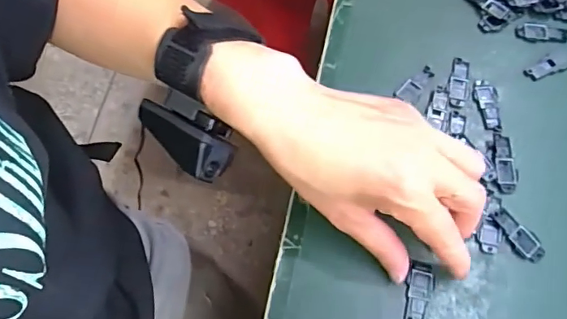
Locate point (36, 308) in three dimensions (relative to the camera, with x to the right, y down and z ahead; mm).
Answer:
(-107, 64, 210)

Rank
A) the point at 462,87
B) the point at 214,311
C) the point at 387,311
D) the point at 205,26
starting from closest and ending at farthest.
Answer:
the point at 205,26, the point at 387,311, the point at 462,87, the point at 214,311

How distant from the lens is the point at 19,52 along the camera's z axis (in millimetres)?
291

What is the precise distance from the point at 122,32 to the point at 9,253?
14.6 cm

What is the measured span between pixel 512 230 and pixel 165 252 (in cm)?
29.1

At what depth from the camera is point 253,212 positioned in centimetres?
105.5

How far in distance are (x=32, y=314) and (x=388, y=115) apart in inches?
7.79

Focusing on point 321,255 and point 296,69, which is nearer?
point 296,69

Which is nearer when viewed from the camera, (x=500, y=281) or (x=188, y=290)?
(x=500, y=281)

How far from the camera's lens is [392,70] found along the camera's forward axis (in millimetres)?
356

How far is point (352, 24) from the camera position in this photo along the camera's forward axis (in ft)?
1.223

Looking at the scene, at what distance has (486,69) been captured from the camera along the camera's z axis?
0.361 metres

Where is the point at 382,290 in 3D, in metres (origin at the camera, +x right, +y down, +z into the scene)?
(0.062, 0.082, 0.304)

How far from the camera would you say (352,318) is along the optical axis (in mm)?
301

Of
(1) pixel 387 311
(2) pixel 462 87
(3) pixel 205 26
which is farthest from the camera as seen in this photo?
(2) pixel 462 87

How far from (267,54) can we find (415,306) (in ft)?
0.582

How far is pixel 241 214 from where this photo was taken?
3.451 feet

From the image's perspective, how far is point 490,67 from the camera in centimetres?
36.1

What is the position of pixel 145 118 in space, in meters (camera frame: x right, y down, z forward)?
(-0.090, -0.027, 0.317)

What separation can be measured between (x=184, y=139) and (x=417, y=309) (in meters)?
0.177

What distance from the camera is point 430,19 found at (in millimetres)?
376

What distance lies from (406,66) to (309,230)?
0.470ft

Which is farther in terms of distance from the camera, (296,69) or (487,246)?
(487,246)
